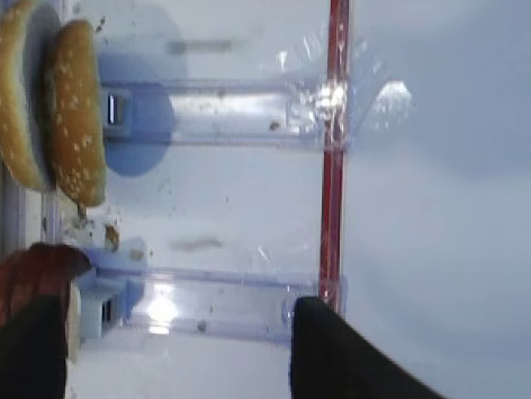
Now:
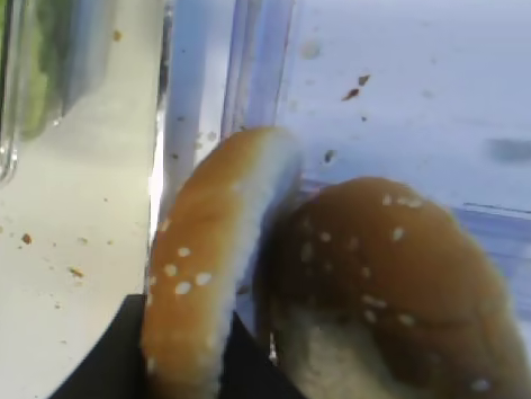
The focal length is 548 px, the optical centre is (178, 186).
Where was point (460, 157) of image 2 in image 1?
[156, 54]
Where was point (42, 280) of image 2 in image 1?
out of view
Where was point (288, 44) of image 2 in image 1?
[65, 8]
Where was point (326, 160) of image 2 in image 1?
hidden
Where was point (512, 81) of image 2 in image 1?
[170, 10]
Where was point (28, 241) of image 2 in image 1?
out of view
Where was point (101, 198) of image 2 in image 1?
out of view
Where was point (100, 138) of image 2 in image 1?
out of view
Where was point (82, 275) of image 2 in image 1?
out of view
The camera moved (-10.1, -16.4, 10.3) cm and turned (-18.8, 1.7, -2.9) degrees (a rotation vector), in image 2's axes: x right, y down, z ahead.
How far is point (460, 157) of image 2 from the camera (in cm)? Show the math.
Same point in image 1: (156, 54)
Lens distortion: small
With the camera's turn undone = (156, 54) rotated by (18.8, -1.7, 2.9) degrees = (148, -163)
Shift in y = -163 - 157 = -320 px
Pixels from centre = -163 - 186 = -349 px
Depth = (focal length × move down - pixels from centre × move ahead) / shift = (548 × (-16.4) - (-349) × 10.3) / (-320) = (-8987.2 - (-3594.7)) / (-320) = -5392.5 / (-320) = 16.9 cm
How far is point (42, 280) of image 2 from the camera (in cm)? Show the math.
Same point in image 1: out of view, so can't triangulate
Estimated depth ≈ 21.7 cm
